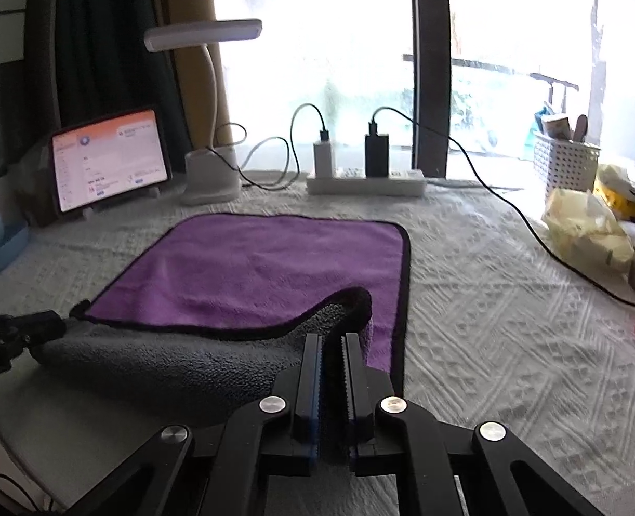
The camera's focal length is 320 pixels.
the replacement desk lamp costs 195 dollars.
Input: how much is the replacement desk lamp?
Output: the replacement desk lamp is 195 dollars.
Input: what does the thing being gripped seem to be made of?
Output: soft, fluffy fabric
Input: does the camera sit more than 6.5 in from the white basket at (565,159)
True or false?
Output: true
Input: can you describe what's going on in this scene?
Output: a black gripper is holding the edge of a purple and grey cloth, which is partly folded over on a table with a white textured cover. behind it there's a lit screen, a white lamp and a power strip with plugs in it, all in front of a bright window. a small basket and some other bits sit on the right.
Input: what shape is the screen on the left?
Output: rectangular
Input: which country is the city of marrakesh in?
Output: morocco
